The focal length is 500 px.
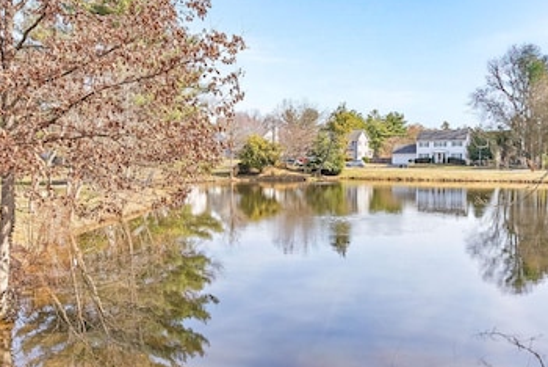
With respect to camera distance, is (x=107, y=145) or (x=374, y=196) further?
(x=374, y=196)

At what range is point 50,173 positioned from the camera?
280 inches

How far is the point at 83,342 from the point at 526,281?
1008 cm

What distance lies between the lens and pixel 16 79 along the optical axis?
6.65 m

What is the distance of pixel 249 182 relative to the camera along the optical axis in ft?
156

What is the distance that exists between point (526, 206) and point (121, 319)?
995 inches

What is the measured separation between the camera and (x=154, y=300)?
1076cm

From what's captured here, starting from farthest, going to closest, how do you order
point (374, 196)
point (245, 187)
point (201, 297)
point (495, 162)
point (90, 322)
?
point (495, 162), point (245, 187), point (374, 196), point (201, 297), point (90, 322)

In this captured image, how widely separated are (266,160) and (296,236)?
107ft

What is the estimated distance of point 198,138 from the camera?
8.31 metres

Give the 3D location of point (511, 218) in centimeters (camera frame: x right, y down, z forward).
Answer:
(1114, 166, 2319)

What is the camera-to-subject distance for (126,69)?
8.51m

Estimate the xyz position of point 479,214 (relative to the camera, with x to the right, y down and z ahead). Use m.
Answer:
(10.55, 1.57, 25.35)

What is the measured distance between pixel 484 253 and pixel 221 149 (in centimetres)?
1043

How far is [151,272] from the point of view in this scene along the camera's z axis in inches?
525

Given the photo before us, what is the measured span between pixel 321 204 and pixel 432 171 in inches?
1076

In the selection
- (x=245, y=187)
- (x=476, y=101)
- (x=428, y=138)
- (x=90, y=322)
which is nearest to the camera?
(x=90, y=322)

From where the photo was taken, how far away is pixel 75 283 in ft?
37.4

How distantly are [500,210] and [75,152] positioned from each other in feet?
78.9

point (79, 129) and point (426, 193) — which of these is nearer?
point (79, 129)

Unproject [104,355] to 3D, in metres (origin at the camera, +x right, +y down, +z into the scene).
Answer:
(-2.60, 2.63, 7.71)

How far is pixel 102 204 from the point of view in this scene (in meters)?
7.78

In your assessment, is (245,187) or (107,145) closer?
(107,145)
